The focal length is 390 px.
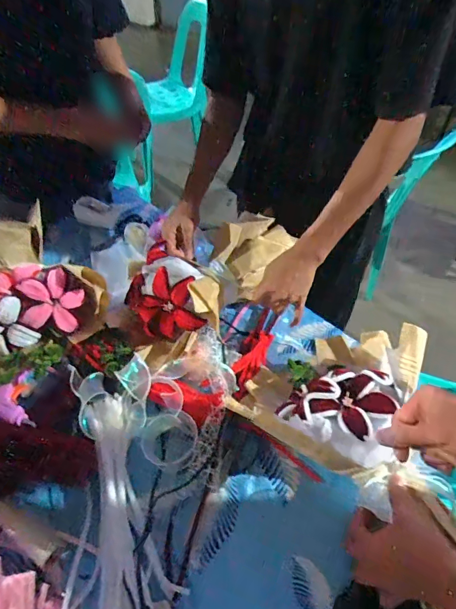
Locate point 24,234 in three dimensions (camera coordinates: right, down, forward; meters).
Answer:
(-0.454, -0.157, 0.877)

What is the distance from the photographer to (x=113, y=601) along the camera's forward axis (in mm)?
497

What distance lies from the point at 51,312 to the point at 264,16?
2.069ft

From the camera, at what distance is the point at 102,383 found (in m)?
0.640

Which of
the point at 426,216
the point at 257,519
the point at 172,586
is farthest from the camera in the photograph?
the point at 426,216

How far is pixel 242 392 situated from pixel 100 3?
86.2 centimetres

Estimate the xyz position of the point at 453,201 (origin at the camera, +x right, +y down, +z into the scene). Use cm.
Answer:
(105.8, -48.3, 184.6)

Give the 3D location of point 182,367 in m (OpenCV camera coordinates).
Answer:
(-0.076, 0.105, 0.651)

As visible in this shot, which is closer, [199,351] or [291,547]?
[291,547]

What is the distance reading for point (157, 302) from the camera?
0.656 metres

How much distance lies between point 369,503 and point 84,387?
449mm

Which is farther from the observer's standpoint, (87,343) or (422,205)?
(422,205)

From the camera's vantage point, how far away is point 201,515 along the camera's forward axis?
1.863 ft

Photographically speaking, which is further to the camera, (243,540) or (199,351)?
(199,351)

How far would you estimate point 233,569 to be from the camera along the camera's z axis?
53.0 centimetres

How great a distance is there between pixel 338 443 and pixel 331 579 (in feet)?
0.592

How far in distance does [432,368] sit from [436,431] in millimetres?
1219

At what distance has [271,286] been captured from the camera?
65.3 cm

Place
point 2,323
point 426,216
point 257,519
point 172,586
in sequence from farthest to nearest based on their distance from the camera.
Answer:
1. point 426,216
2. point 2,323
3. point 257,519
4. point 172,586

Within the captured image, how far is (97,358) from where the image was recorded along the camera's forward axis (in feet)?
2.265

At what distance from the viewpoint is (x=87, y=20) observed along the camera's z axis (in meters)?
0.857

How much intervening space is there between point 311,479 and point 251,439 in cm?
10.6

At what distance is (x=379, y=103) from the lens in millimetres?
1288
